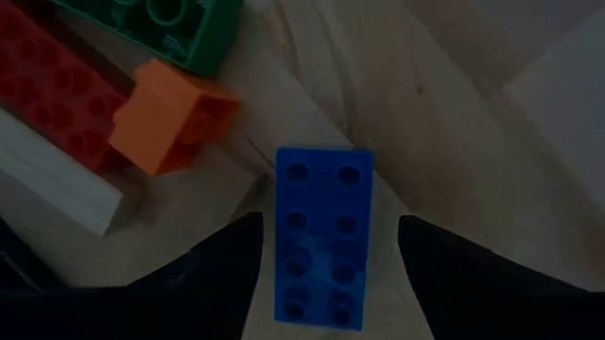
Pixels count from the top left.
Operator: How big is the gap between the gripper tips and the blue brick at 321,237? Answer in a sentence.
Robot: The separation between the fingertips and the blue brick at 321,237 measures 8 mm.
